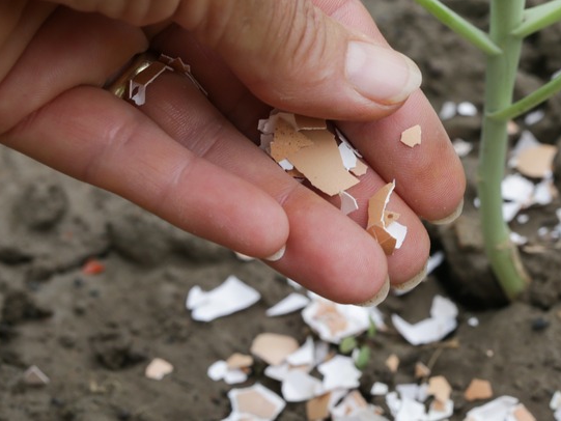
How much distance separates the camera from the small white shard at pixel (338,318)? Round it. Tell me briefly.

34cm from the camera.

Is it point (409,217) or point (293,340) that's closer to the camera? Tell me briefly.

Point (409,217), I think.

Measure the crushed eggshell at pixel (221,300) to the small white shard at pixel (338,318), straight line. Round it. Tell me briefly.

Roughly 3cm in a straight line.

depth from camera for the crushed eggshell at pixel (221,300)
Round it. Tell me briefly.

35cm from the camera.

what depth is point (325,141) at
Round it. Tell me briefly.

It's 29cm away.

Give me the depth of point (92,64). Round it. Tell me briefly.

About 28cm from the camera.

